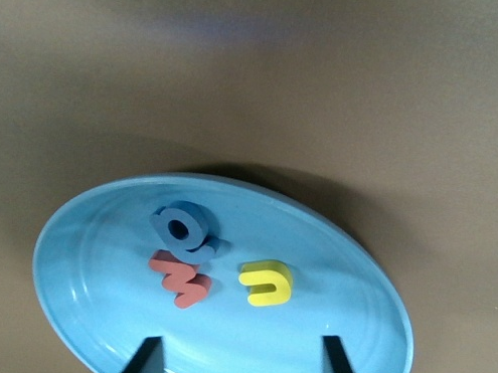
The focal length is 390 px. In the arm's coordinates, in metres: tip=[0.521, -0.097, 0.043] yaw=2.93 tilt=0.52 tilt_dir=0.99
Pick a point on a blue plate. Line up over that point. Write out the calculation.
Blue plate: pixel (244, 365)
Going straight down, the gripper lands at: (260, 291)
Offset right in the image ≈ -0.011 m
Offset up in the image ≈ -0.072 m
Image right, in the arm's axes = (cos(yaw), sin(yaw)) = (cos(2.93), sin(2.93)) = (-0.978, 0.210)
Image up, in the arm's axes = (-sin(yaw), cos(yaw)) = (-0.210, -0.978)
Move = offset right × image right + offset up × image up = -0.011 × (-0.978, 0.210) + (-0.072) × (-0.210, -0.978) = (0.026, 0.068) m
New position = tip + move = (0.521, -0.097) + (0.026, 0.068) = (0.547, -0.029) m
Distance to move = √(0.026² + 0.068²) = 0.073 m
Lined up before the move (within 0.02 m)? 0.073 ≥ 0.02, so no
